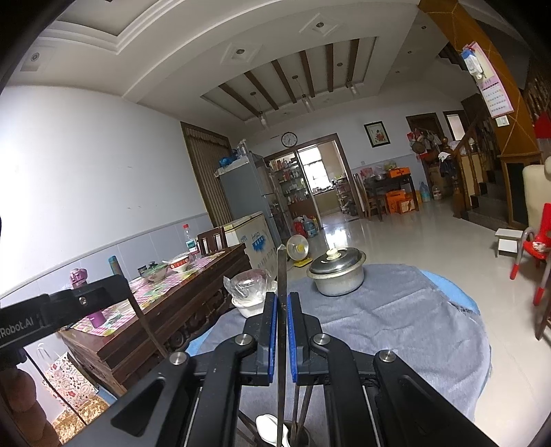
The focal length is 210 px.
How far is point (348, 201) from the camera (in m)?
4.84
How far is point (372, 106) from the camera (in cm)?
380.7
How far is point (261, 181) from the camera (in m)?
3.25
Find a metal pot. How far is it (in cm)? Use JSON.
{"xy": [337, 272], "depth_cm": 65.8}
